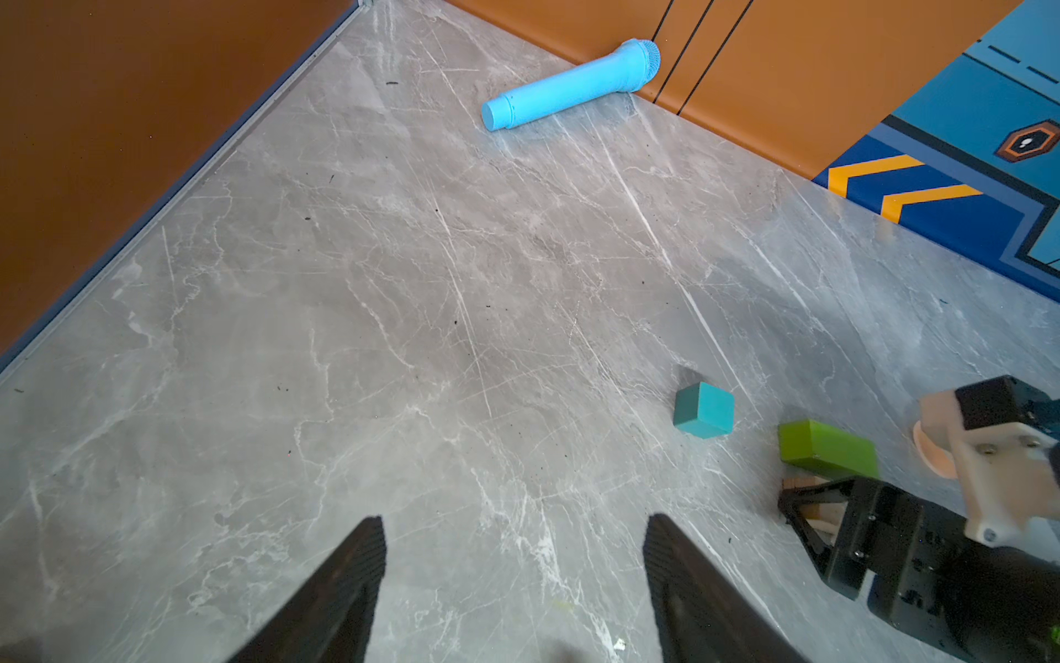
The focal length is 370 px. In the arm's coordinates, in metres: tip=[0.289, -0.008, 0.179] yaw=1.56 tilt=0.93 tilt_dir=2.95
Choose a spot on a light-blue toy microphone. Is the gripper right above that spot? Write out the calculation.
Light-blue toy microphone: pixel (567, 86)
Going straight down, the gripper lands at: (452, 523)
Gap right in the image ≈ 0.090 m
Gap up in the image ≈ 0.385 m
Image right, in the arm's axes = (cos(yaw), sin(yaw)) = (cos(1.56), sin(1.56)) = (0.011, 1.000)
Image up, in the arm's axes = (-sin(yaw), cos(yaw)) = (-1.000, 0.011)
Move = gap right × image right + gap up × image up = 0.090 × (0.011, 1.000) + 0.385 × (-1.000, 0.011) = (-0.384, 0.094) m
New position = tip + move = (0.289, -0.008) + (-0.384, 0.094) = (-0.095, 0.086) m
Distance to move = √((-0.384)² + 0.094²) = 0.395 m
Lined up (within 0.02 m)? 0.395 ≥ 0.02, so no
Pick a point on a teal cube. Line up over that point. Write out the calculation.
Teal cube: pixel (703, 410)
Going straight down, the gripper lands at: (452, 523)
Gap right in the image ≈ 0.178 m
Gap up in the image ≈ 0.070 m
Image right, in the arm's axes = (cos(yaw), sin(yaw)) = (cos(1.56), sin(1.56)) = (0.011, 1.000)
Image up, in the arm's axes = (-sin(yaw), cos(yaw)) = (-1.000, 0.011)
Move = gap right × image right + gap up × image up = 0.178 × (0.011, 1.000) + 0.070 × (-1.000, 0.011) = (-0.068, 0.179) m
New position = tip + move = (0.289, -0.008) + (-0.068, 0.179) = (0.221, 0.171) m
Distance to move = √((-0.068)² + 0.179²) = 0.191 m
Lined up to begin with (within 0.02 m)? 0.191 ≥ 0.02, so no
